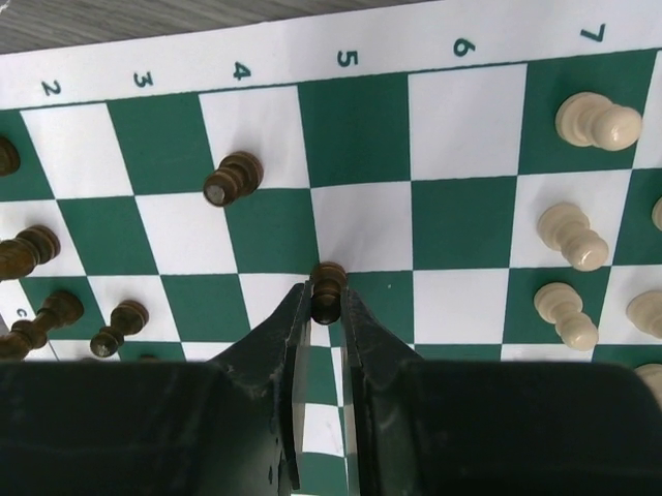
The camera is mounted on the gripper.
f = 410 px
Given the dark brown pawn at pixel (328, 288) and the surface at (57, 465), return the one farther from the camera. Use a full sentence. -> Checking the dark brown pawn at pixel (328, 288) against the surface at (57, 465), the farther from the camera turns out to be the dark brown pawn at pixel (328, 288).
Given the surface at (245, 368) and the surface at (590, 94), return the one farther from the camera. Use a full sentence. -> Checking the surface at (245, 368) against the surface at (590, 94), the farther from the camera turns out to be the surface at (590, 94).
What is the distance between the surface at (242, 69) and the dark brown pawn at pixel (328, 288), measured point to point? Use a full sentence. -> The straight-line distance between the surface at (242, 69) and the dark brown pawn at pixel (328, 288) is 82 mm.
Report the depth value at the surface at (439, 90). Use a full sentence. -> The surface at (439, 90) appears at a camera distance of 133 mm.
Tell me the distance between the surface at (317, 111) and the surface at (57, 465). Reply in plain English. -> Straight-line distance, the surface at (317, 111) to the surface at (57, 465): 128 mm.
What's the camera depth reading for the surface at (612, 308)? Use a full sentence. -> The surface at (612, 308) lies at roughly 158 mm from the camera.
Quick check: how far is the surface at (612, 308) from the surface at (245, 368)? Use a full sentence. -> The surface at (612, 308) and the surface at (245, 368) are 152 mm apart.
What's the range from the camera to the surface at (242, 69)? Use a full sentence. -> The distance between the lens and the surface at (242, 69) is 138 mm.
